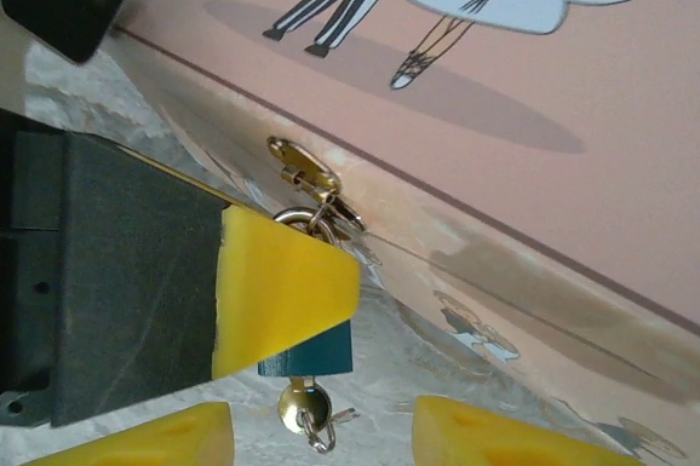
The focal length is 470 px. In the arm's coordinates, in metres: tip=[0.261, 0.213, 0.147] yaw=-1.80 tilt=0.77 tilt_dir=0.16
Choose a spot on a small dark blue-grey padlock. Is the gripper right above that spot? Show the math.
Small dark blue-grey padlock: pixel (323, 350)
Spot straight below the gripper: (422, 391)
Error right in the image: about -0.007 m
Error up in the image: about 0.015 m
Image right, in the arm's axes = (cos(yaw), sin(yaw)) = (cos(-1.80), sin(-1.80)) = (-0.227, -0.974)
Image up, in the arm's axes = (-sin(yaw), cos(yaw)) = (0.974, -0.227)
Move = error right * image right + error up * image up = -0.007 * (-0.227, -0.974) + 0.015 * (0.974, -0.227) = (0.016, 0.003) m
Target = tip + move = (0.261, 0.213) + (0.016, 0.003) = (0.277, 0.216) m
Length of the move = sqrt(0.016^2 + 0.003^2) = 0.016 m
Lined up (within 0.02 m)? 0.016 < 0.02, so yes
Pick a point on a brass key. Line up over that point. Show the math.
Brass key: pixel (304, 404)
Spot straight below the gripper: (422, 391)
Error right in the image: about -0.015 m
Error up in the image: about 0.002 m
Image right, in the arm's axes = (cos(yaw), sin(yaw)) = (cos(-1.80), sin(-1.80)) = (-0.227, -0.974)
Image up, in the arm's axes = (-sin(yaw), cos(yaw)) = (0.974, -0.227)
Move = error right * image right + error up * image up = -0.015 * (-0.227, -0.974) + 0.002 * (0.974, -0.227) = (0.005, 0.014) m
Target = tip + move = (0.261, 0.213) + (0.005, 0.014) = (0.266, 0.227) m
Length of the move = sqrt(0.005^2 + 0.014^2) = 0.015 m
Lined up before the move (within 0.02 m)? 0.015 < 0.02, so yes
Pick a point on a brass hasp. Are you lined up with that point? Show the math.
Brass hasp: pixel (304, 171)
Spot straight below the gripper: (422, 391)
Error right in the image: about -0.007 m
Error up in the image: about 0.058 m
Image right, in the arm's axes = (cos(yaw), sin(yaw)) = (cos(-1.80), sin(-1.80)) = (-0.227, -0.974)
Image up, in the arm's axes = (-sin(yaw), cos(yaw)) = (0.974, -0.227)
Move = error right * image right + error up * image up = -0.007 * (-0.227, -0.974) + 0.058 * (0.974, -0.227) = (0.058, -0.006) m
Target = tip + move = (0.261, 0.213) + (0.058, -0.006) = (0.319, 0.207) m
Length of the move = sqrt(0.058^2 + (-0.006)^2) = 0.058 m
Lined up (within 0.02 m)? 0.058 >= 0.02, so no
